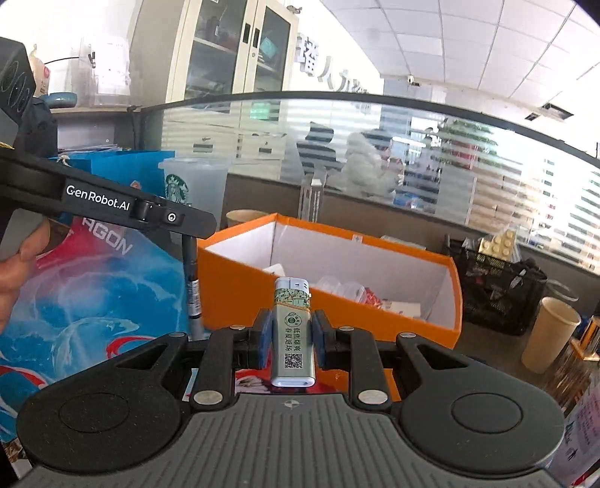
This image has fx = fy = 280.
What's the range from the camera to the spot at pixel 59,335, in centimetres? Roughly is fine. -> About 24 centimetres.
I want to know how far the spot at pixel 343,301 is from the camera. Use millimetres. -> About 218 millimetres.
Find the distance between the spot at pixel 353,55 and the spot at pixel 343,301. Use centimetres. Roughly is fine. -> About 388 centimetres.
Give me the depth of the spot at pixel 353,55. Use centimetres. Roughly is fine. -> About 299 centimetres.
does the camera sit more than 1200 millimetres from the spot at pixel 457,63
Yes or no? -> Yes.
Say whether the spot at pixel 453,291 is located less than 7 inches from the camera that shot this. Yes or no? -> No.
